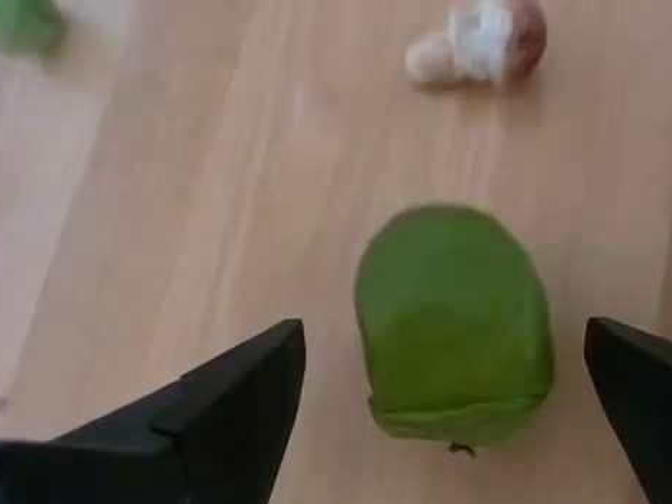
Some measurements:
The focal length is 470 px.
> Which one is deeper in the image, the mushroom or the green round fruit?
The mushroom.
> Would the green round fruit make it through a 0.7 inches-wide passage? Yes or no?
No.
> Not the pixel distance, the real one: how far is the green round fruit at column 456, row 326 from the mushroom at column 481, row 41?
3.0 inches.
